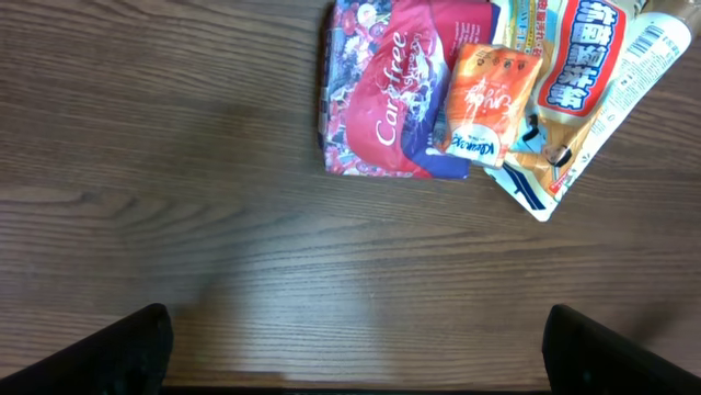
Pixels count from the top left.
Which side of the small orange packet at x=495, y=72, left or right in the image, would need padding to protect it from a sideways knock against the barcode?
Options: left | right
right

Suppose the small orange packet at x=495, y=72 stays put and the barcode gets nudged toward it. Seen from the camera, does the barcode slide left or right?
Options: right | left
left

